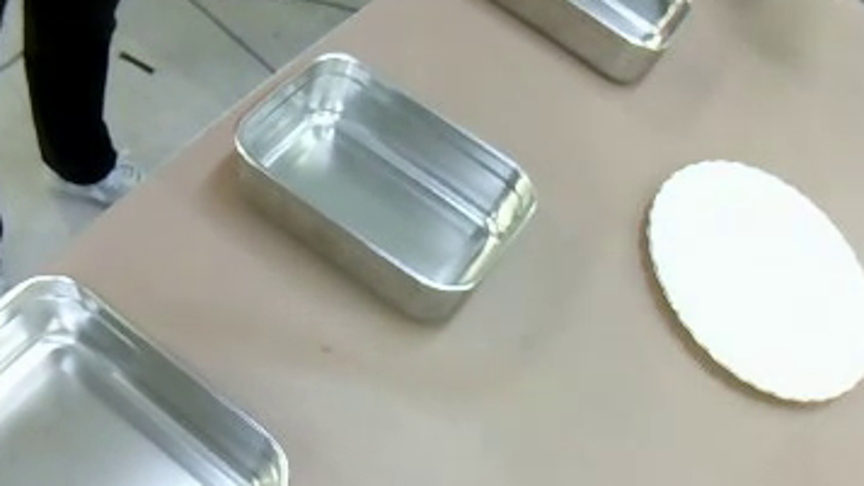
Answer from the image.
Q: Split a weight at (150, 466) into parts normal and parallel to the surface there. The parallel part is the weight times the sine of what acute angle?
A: ~7°
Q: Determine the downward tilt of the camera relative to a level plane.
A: ~51°
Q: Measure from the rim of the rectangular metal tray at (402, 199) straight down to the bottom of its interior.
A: ~4.7 cm
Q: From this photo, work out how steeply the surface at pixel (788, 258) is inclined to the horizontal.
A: ~2°
